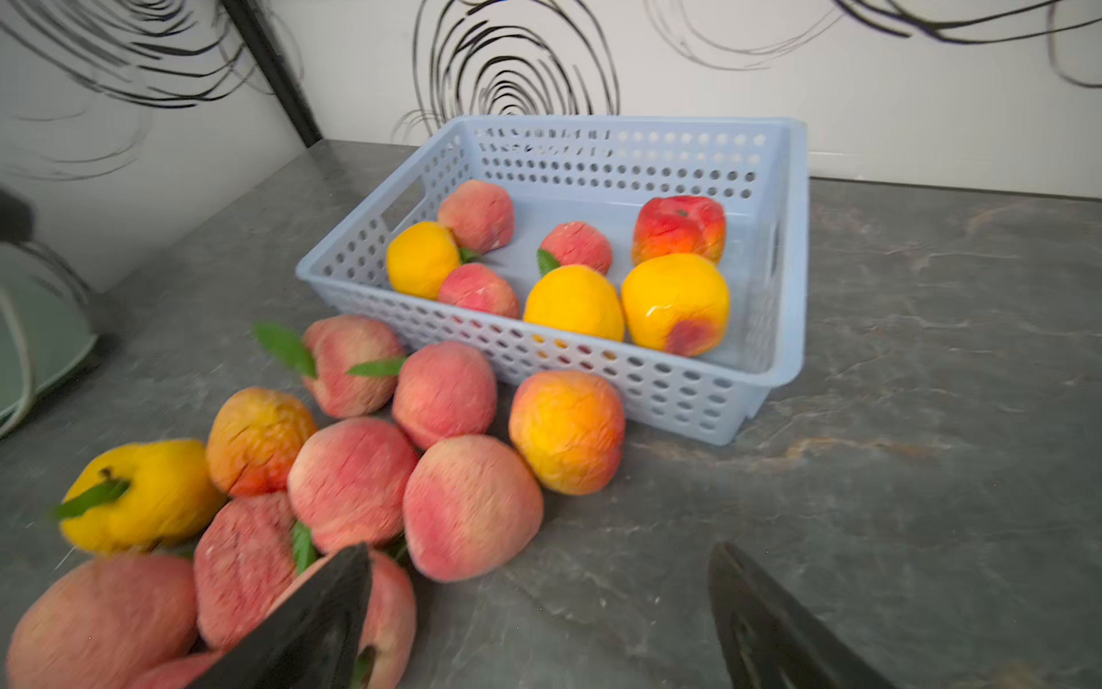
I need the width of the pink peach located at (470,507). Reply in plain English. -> About 6.9 centimetres across.
